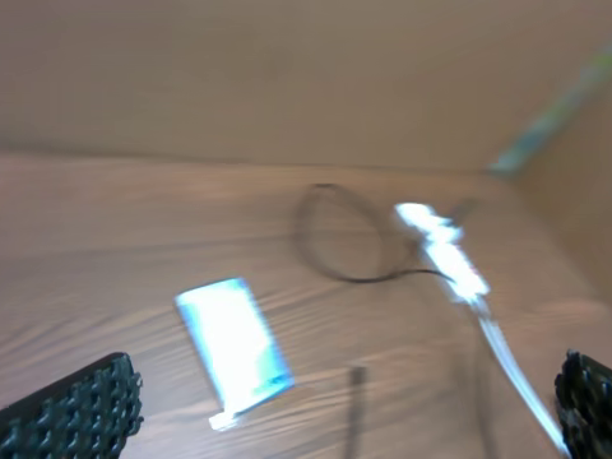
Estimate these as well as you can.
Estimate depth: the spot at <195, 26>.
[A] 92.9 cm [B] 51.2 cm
[B] 51.2 cm
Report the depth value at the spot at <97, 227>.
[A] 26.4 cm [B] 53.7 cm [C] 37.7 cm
[B] 53.7 cm
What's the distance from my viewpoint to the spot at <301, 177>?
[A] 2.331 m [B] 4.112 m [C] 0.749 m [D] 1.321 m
[C] 0.749 m
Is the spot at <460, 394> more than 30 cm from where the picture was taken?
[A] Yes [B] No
[A] Yes
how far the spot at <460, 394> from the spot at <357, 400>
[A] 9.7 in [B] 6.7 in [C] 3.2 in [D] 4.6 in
[B] 6.7 in
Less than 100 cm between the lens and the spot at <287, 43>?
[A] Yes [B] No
[A] Yes
